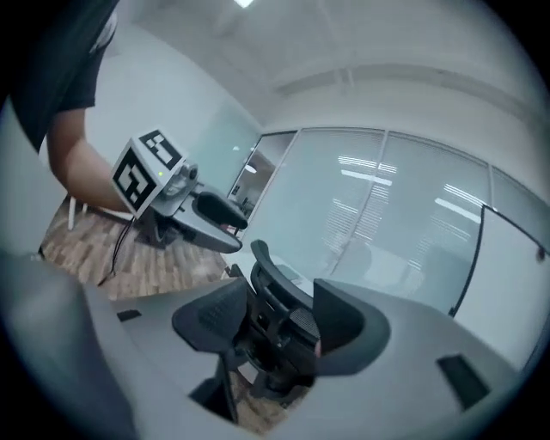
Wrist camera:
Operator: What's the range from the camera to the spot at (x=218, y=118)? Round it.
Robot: About 167cm
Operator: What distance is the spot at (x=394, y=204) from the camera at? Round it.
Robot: About 79cm
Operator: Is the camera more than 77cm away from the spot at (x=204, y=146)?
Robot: Yes
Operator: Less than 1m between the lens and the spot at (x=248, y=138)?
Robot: No
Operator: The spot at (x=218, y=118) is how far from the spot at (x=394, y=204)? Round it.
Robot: About 250cm
